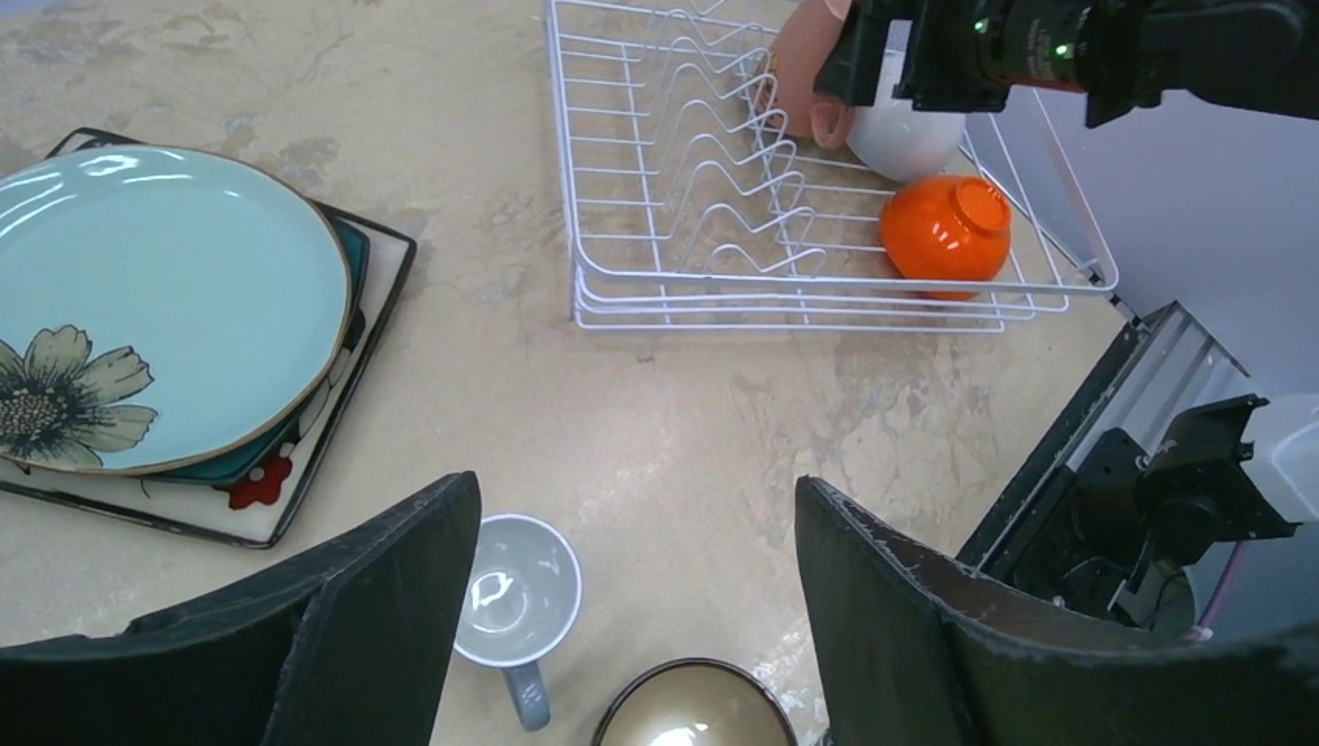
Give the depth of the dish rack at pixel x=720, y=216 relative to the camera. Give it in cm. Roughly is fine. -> 55
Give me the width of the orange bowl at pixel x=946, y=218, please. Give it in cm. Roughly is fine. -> 10
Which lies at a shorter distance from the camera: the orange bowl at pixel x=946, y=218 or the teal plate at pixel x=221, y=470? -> teal plate
